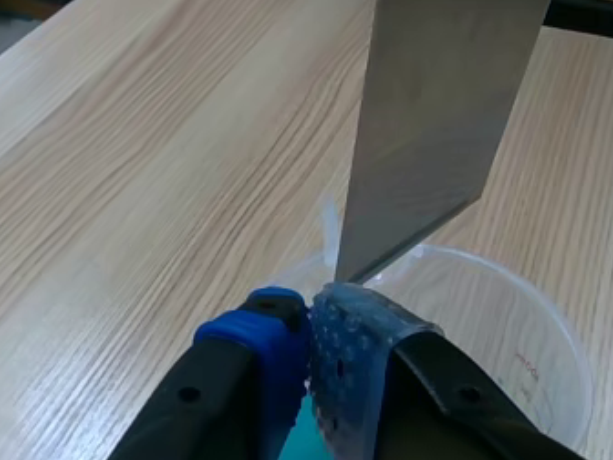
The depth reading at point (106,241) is 35cm.
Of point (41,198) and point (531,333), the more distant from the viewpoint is point (41,198).
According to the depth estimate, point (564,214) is 37cm from the camera.
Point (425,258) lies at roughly 22cm from the camera.
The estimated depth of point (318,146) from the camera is 41cm.
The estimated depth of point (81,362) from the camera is 29cm.
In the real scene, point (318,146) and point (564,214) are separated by 13cm, point to point.
